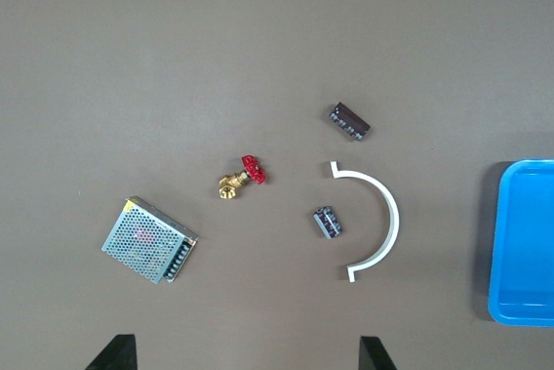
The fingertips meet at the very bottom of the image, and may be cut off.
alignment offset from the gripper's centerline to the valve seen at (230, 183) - Left 5.4 cm, up 7.3 cm
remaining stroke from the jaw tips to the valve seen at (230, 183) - 43.8 cm
